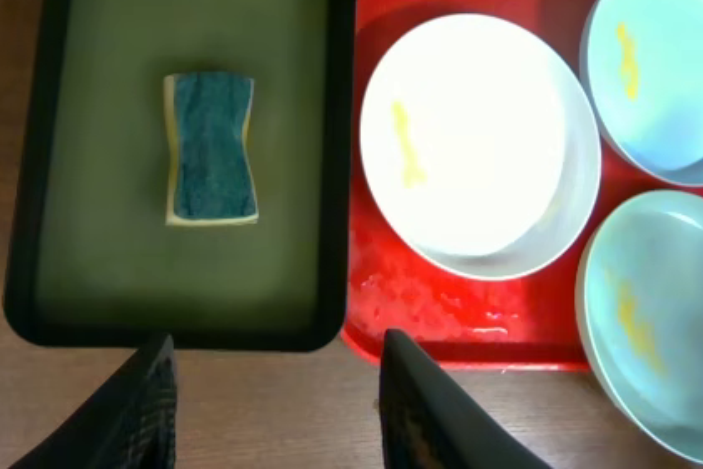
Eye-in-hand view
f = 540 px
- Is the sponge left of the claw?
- Yes
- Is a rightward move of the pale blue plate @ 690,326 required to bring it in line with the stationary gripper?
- No
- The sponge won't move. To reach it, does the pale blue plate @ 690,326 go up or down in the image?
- Up
